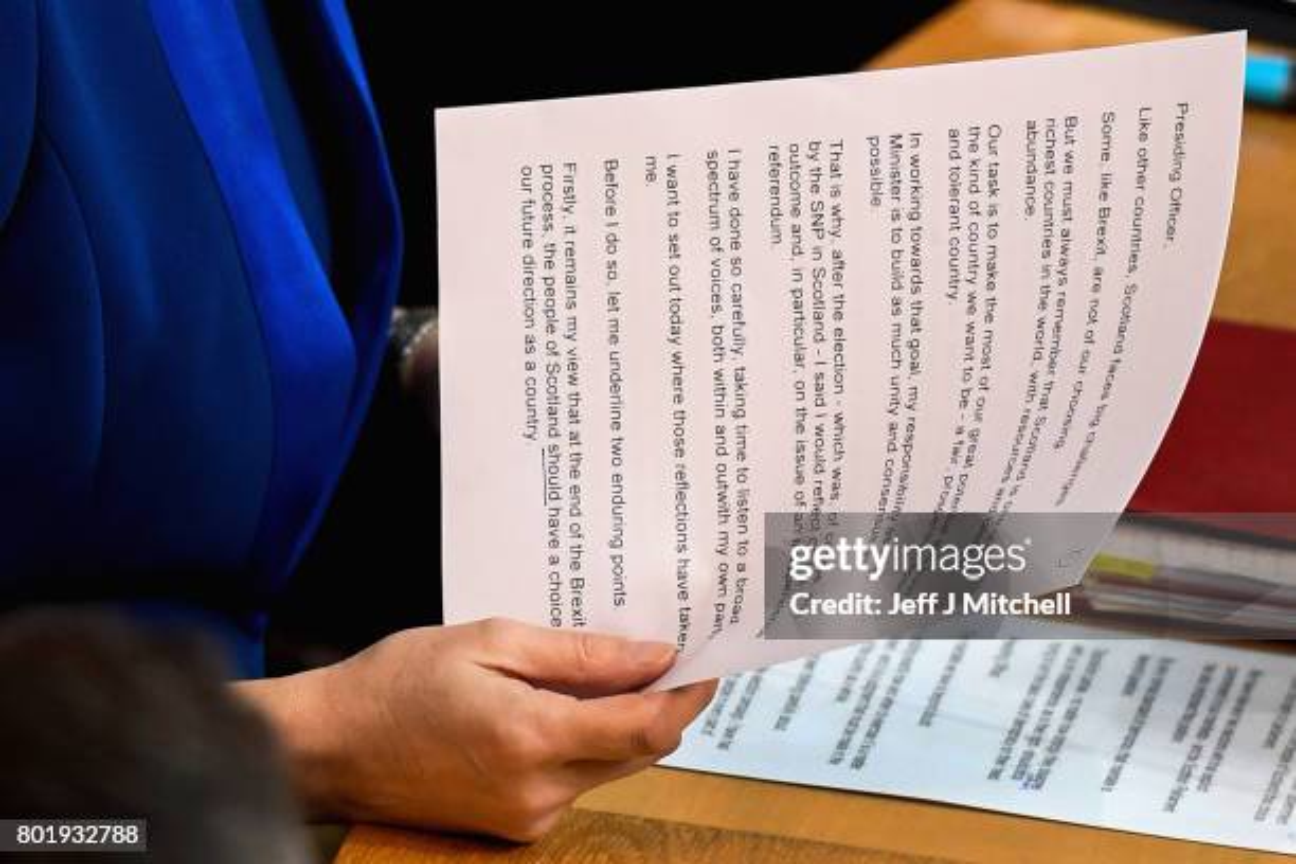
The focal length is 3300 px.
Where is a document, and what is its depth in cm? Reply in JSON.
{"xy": [812, 320], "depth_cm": 117.3}
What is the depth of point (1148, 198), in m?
1.179
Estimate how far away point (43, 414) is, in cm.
134.8
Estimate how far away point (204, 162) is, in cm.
138.1
